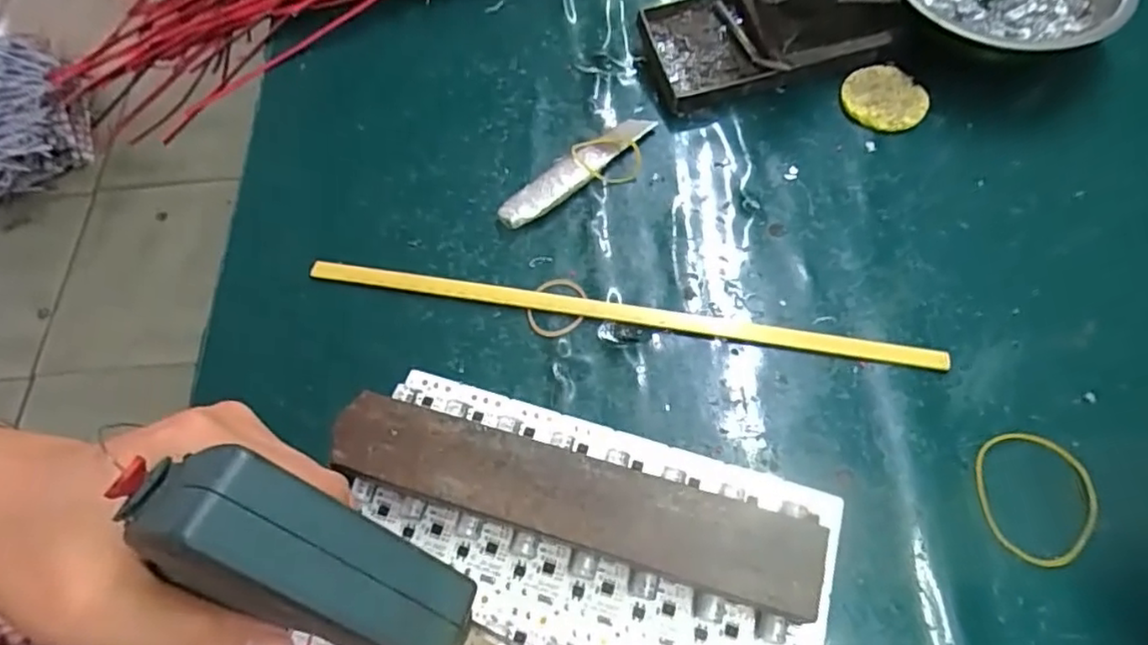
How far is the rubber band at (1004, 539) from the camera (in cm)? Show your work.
Edges: (1035, 434), (1035, 568)
Physical size ~ 5.7 cm
Size in the image = 568 - 434 = 134 px
Focal length ~ 660 px
Distance from the camera = focal length * physical size / size in the image = 660 * 5.7 / 134 = 28.1 cm
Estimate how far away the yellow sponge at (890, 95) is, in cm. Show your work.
Edges: (839, 100), (930, 100)
Physical size ~ 5.2 cm
Size in the image = 930 - 839 = 91 px
Distance from the camera = focal length * physical size / size in the image = 660 * 5.2 / 91 = 37.7 cm
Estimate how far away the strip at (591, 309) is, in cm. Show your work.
Edges: (311, 269), (952, 361)
Physical size ~ 32.1 cm
Size in the image = sqrt((952 - 311)**2 + (361 - 269)**2) = 648 px
Distance from the camera = focal length * physical size / size in the image = 660 * 32.1 / 648 = 32.7 cm
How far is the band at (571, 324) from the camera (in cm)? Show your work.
Edges: (555, 277), (555, 339)
Physical size ~ 3.1 cm
Size in the image = 339 - 277 = 62 px
Distance from the camera = focal length * physical size / size in the image = 660 * 3.1 / 62 = 33.0 cm
